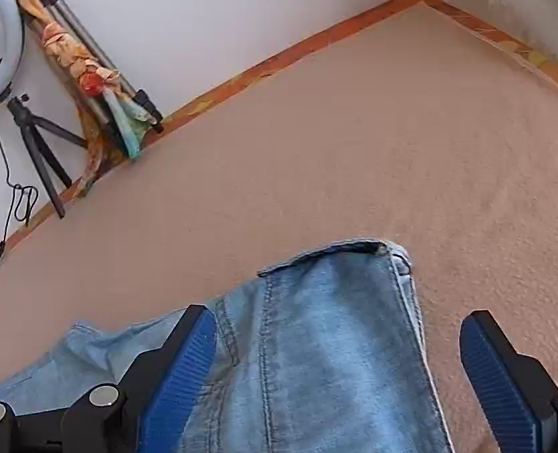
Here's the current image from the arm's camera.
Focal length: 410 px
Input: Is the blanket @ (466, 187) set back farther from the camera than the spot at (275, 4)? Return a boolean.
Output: false
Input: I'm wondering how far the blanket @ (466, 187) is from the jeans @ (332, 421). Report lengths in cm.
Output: Close to 18 cm.
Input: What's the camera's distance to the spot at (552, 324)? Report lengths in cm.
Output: 17 cm, roughly.
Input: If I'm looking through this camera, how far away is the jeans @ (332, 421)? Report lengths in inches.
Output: 7 in or so.
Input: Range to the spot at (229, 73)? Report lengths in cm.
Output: It's about 62 cm away.
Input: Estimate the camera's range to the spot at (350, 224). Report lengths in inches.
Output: 12 in, roughly.
